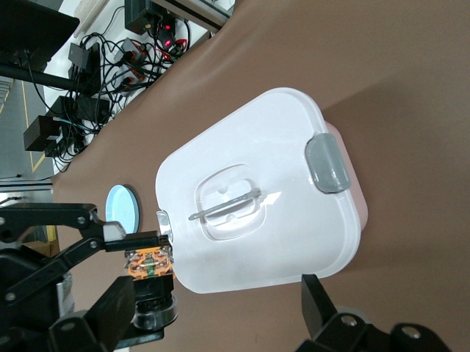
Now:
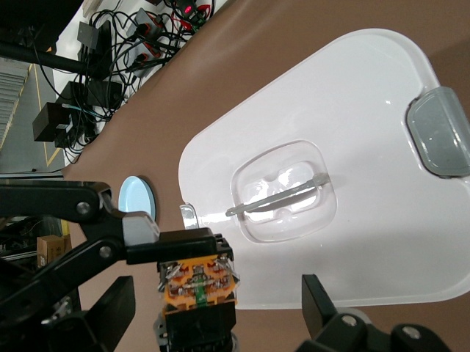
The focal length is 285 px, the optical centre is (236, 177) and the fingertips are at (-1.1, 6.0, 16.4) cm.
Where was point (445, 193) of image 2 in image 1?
[326, 204]
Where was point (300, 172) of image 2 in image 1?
[242, 187]
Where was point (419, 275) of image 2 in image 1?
[312, 260]
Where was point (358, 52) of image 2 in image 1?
[277, 104]
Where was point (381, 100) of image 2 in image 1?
[291, 139]
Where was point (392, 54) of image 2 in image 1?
[296, 108]
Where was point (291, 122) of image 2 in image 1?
[237, 149]
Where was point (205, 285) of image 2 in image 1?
[153, 264]
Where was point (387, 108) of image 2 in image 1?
[294, 144]
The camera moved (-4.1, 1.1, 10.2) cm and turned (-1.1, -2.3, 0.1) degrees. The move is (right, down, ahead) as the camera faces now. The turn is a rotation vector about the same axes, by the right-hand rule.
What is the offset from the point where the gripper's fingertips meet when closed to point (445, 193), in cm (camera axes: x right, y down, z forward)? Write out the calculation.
Same point in image 1: (326, 204)
Lens distortion: small
Without the rotation = (326, 204) rotated by (1.1, 2.3, -0.1) degrees = (339, 199)
Disparity in x = 339 - 445 = -106 px
Pixels from centre = 339 - 236 = 103 px
Depth = (focal length * move right - pixels from centre * move ahead) / disparity = (285 * (-4.1) - 103 * 10.2) / (-106) = (-1168.5 - 1050.6) / (-106) = -2219.1 / (-106) = 20.9 cm
Right of the camera ≈ 15.5 cm
Down from the camera ≈ 1.2 cm
Offset = (right, down, depth) - fingertips = (15.5, 1.2, 20.9) - (-1.1, 6.0, 16.4) = (16.6, -4.8, 4.5) cm
Between the fingers? no
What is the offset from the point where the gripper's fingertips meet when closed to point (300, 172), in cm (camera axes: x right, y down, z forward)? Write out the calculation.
Same point in image 1: (242, 187)
Lens distortion: small
Without the rotation = (242, 187) rotated by (1.1, 2.3, -0.1) degrees = (253, 182)
Disparity in x = 253 - 300 = -47 px
Pixels from centre = 253 - 236 = 17 px
Depth = (focal length * move right - pixels from centre * move ahead) / disparity = (285 * (-4.1) - 17 * 10.2) / (-47) = (-1168.5 - 173.4) / (-47) = -1341.9 / (-47) = 28.6 cm
Right of the camera = (x - centre x) * depth / focal length = (300 - 236) * 28.6 / 285 = 6.4 cm
Down from the camera = (y - centre y) * depth / focal length = (172 - 177) * 28.6 / 285 = -0.5 cm
Offset = (right, down, depth) - fingertips = (6.4, -0.5, 28.6) - (-1.1, 6.0, 16.4) = (7.5, -6.5, 12.2) cm
Between the fingers? no
